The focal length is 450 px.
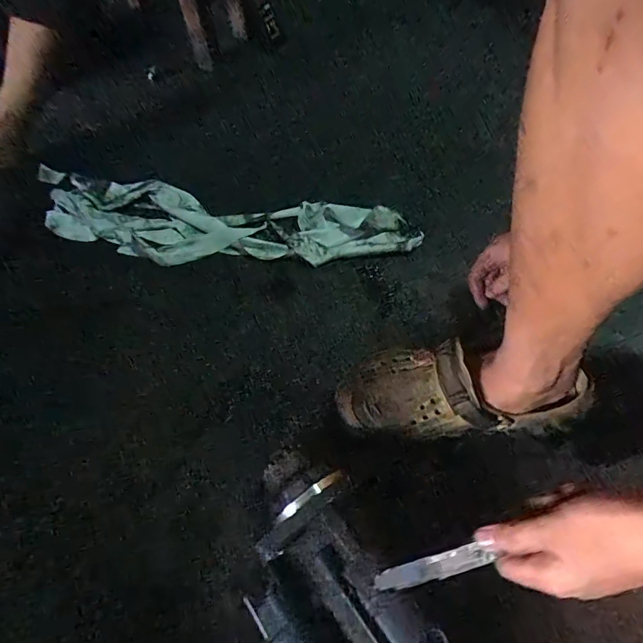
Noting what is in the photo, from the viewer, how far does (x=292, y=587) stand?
384mm

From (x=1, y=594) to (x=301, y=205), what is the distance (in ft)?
1.941

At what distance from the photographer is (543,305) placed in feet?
1.229

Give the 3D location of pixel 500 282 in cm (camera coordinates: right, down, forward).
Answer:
(22.8, -4.9, 57.3)

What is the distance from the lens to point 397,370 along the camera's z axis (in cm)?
52.9

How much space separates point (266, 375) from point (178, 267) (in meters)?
0.214

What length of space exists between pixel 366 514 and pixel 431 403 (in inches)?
9.43

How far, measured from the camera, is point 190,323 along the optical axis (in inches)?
24.96

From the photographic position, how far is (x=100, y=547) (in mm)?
482

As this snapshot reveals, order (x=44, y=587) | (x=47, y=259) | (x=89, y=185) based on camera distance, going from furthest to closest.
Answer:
1. (x=89, y=185)
2. (x=47, y=259)
3. (x=44, y=587)

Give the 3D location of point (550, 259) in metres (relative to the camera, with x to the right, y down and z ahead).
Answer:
(0.167, -0.046, 0.329)

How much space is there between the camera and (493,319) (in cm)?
62.1

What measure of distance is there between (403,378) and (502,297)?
18.2 centimetres

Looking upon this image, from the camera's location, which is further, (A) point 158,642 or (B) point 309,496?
(A) point 158,642

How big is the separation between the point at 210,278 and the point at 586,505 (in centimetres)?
52.4

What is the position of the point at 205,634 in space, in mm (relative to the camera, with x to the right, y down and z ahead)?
(-119, 321, 462)

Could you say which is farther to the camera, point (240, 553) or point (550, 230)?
point (240, 553)

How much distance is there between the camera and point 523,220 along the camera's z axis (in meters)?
0.327

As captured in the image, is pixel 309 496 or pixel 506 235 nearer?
pixel 309 496

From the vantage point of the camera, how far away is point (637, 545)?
27.8 centimetres

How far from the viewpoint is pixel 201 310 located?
64.1 cm

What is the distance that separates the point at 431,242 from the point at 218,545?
0.498 m

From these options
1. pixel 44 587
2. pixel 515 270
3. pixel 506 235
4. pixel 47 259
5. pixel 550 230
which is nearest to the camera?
pixel 550 230
